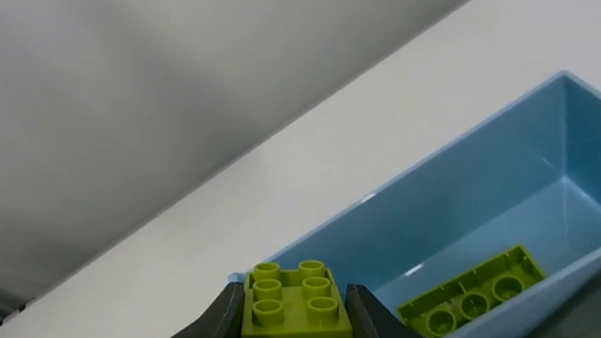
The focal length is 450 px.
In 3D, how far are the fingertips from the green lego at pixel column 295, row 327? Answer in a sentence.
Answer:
Distance from the claw tips to the green lego at pixel column 295, row 327 is estimated at 2.2 centimetres.
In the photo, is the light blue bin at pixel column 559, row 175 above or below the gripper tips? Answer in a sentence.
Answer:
The light blue bin at pixel column 559, row 175 appears above the gripper tips in the photo.
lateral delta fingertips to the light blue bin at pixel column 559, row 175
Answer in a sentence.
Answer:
Measured left/right from the fingertips, the light blue bin sits 13.2 centimetres to the right.
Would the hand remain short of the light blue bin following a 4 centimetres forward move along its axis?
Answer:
yes
